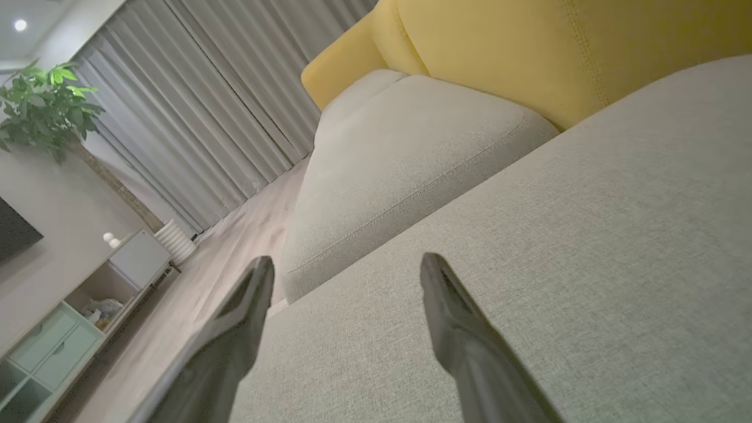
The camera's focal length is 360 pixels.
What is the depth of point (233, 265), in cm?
225.1
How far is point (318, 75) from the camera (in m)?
2.755
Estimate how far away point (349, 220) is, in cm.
65.4
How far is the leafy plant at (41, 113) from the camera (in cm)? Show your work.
Physical size ≈ 76.5 cm
Edge pixels: (1, 149), (78, 82)
Size in the image = √((78 - 1)² + (149 - 82)²) = 102 px
Depth = focal length × physical size / size in the image = 360 × 76.5 / 102 = 270.0 cm
